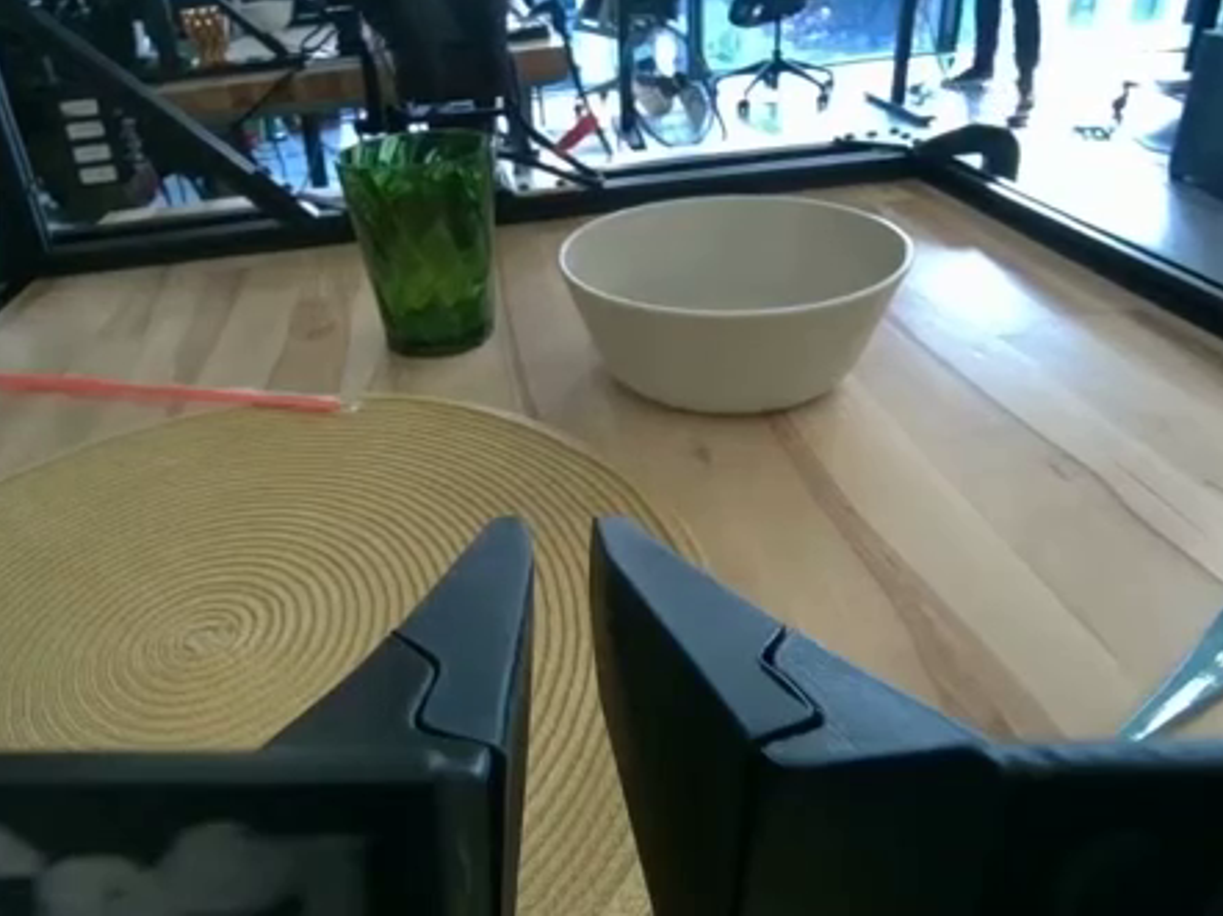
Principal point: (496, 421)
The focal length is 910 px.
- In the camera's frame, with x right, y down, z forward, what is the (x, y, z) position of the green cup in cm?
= [-3.6, -11.8, 45.6]
